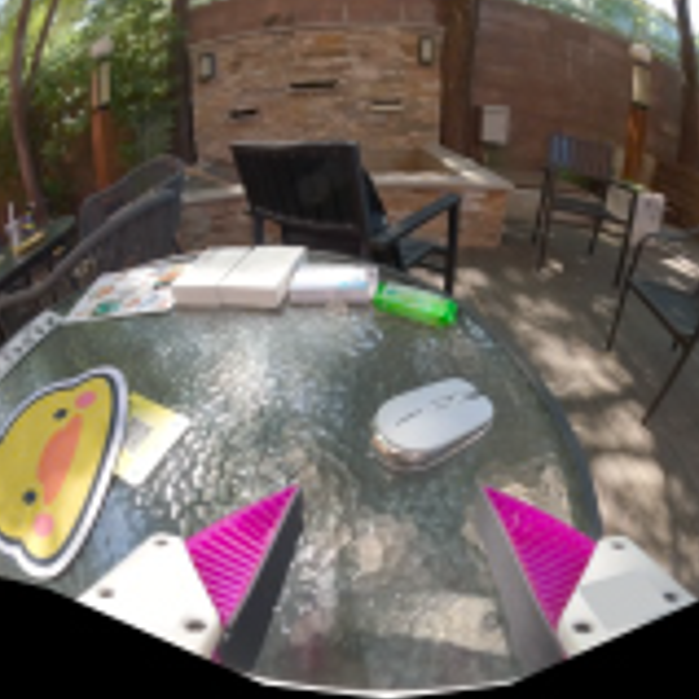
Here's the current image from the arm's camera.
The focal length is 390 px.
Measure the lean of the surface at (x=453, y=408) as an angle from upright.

81 deg

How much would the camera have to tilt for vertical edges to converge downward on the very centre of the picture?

53 deg

